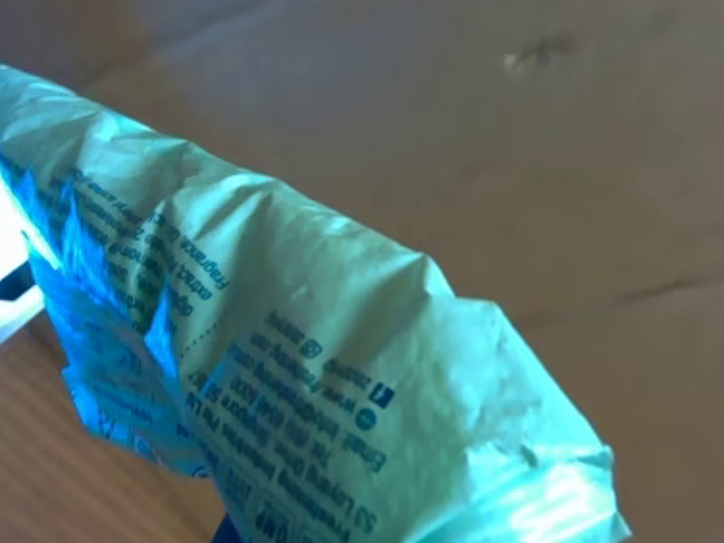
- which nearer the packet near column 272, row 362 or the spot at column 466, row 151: The packet near column 272, row 362.
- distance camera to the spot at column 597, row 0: 174 mm.
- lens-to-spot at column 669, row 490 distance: 277 mm.
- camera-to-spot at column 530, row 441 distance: 67 mm.
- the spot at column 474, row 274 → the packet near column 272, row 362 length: 167 mm.
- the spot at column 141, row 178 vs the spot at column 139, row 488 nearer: The spot at column 141, row 178.
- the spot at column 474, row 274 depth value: 231 mm.
